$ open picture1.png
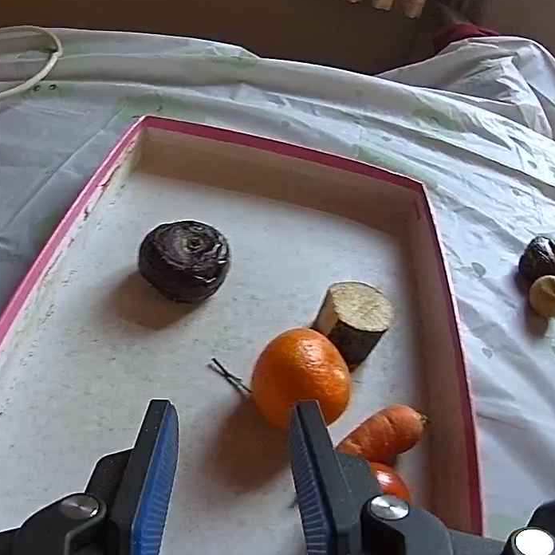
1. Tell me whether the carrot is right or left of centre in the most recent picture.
Right.
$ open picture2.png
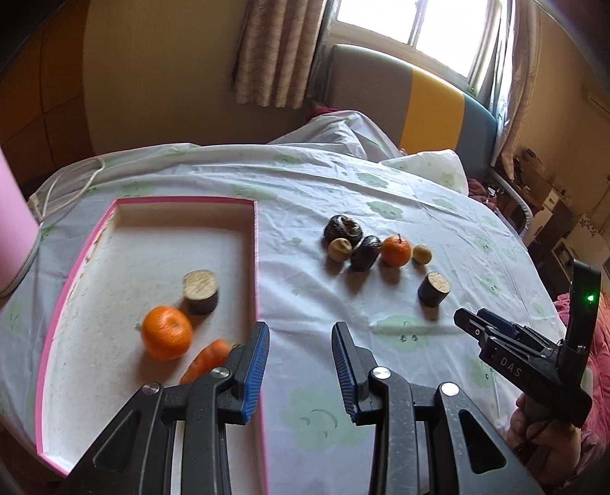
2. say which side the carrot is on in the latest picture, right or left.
Left.
